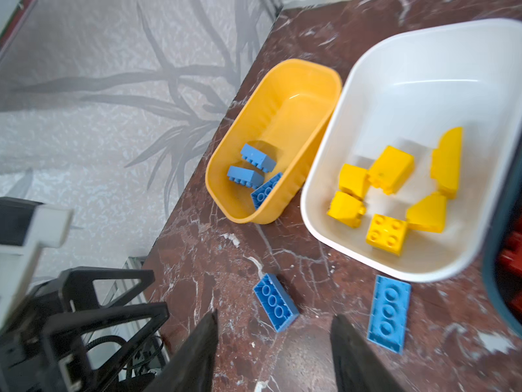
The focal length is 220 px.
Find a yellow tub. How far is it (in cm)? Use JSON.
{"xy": [282, 121], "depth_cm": 41.2}
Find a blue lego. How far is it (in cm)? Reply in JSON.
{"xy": [253, 155], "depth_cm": 38.4}
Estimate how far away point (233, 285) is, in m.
0.37
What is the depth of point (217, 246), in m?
0.42
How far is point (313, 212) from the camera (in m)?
0.27
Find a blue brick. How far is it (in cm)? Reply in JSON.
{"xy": [277, 304], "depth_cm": 29.5}
